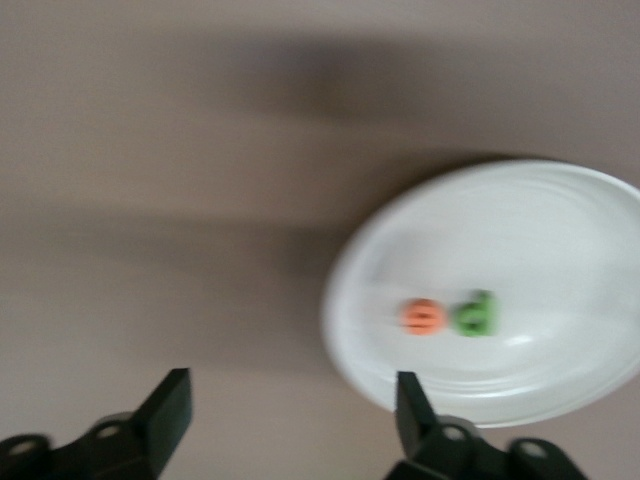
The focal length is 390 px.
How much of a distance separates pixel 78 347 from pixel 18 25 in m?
0.226

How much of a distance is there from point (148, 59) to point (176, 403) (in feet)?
0.540

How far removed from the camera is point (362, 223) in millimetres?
230

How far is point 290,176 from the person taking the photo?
219 mm

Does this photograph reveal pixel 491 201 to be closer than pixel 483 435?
Yes

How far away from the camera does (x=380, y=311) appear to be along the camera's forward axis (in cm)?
25.3

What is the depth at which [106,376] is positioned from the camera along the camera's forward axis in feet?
1.045

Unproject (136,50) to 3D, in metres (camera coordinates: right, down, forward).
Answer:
(-0.093, -0.096, 0.192)

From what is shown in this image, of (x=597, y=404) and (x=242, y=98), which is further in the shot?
(x=597, y=404)

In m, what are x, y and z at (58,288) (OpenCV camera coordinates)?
(-0.189, 0.034, 0.275)

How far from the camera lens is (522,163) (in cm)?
18.3

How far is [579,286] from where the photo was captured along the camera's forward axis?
0.235 metres

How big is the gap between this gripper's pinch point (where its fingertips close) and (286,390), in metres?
0.158

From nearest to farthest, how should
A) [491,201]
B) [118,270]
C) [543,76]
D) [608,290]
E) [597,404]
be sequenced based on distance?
[543,76]
[491,201]
[608,290]
[118,270]
[597,404]

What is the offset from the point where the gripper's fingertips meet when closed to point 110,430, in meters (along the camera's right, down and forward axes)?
(-0.049, -0.007, -0.056)

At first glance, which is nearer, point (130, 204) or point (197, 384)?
point (130, 204)

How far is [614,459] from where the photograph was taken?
0.315m

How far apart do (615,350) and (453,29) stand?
217mm

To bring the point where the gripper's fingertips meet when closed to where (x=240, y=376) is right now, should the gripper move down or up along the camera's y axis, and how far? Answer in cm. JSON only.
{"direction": "down", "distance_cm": 4.7}

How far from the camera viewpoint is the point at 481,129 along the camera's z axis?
0.651 ft

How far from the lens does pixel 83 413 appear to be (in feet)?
1.135

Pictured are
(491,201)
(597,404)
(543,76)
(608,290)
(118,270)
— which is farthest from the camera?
(597,404)

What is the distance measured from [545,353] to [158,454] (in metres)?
0.246

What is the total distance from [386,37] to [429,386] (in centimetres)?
22.8

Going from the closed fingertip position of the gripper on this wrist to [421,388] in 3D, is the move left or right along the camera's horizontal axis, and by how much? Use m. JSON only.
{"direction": "right", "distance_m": 0.045}

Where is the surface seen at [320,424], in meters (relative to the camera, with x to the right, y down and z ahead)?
(-0.002, 0.155, 0.327)

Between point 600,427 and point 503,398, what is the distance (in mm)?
99
